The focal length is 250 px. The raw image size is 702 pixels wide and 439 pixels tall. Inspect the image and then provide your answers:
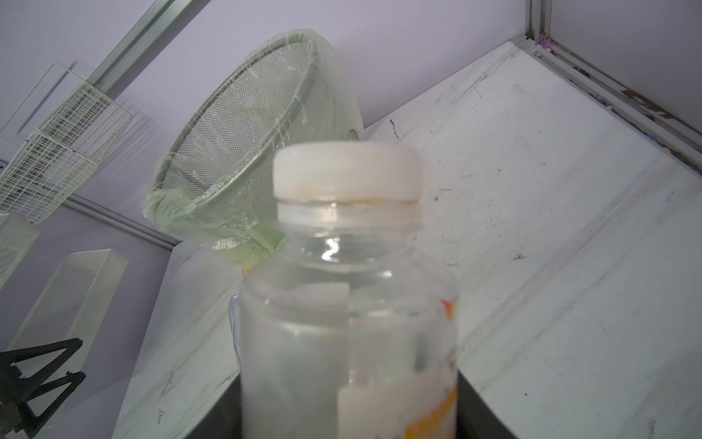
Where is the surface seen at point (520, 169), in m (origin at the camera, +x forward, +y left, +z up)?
(0.374, -0.263, 0.063)

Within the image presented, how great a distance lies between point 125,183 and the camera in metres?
0.684

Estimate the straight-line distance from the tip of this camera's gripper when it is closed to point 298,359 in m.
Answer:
0.048

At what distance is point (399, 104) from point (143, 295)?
35.44 inches

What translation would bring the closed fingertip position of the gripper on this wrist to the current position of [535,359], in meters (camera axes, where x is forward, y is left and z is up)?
(0.174, -0.206, -0.098)

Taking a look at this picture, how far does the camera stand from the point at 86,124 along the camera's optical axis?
53.3 centimetres

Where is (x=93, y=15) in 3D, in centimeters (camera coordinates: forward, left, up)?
(42.0, 43.5, 31.7)

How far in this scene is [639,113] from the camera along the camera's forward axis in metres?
0.347

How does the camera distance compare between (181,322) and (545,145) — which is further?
(181,322)

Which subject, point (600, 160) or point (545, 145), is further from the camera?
point (545, 145)

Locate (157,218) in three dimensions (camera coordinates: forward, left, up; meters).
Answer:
(0.247, 0.191, -0.004)

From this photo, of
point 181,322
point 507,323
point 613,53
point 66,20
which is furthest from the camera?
point 181,322

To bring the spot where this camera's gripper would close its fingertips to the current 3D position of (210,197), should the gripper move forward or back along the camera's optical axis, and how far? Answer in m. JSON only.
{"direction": "forward", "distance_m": 0.115}

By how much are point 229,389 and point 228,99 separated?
425 mm

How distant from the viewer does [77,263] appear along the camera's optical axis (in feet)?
1.987

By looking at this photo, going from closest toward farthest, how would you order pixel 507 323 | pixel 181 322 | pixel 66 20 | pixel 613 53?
pixel 507 323 < pixel 613 53 < pixel 66 20 < pixel 181 322

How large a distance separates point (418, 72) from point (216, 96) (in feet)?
1.413

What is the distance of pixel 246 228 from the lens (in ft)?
0.794

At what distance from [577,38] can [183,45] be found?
2.415 ft

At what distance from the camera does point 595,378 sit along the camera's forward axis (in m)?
0.242

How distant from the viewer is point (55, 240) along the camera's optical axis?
64.2cm

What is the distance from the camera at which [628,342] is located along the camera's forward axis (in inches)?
9.52

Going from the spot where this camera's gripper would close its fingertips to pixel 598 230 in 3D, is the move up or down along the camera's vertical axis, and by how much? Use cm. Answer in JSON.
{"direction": "up", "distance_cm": 3.2}

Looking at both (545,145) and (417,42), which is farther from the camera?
(417,42)

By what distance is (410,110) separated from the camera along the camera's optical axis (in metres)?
0.566

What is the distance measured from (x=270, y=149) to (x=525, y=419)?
1.159 ft

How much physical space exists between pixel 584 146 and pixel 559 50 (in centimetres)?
26.6
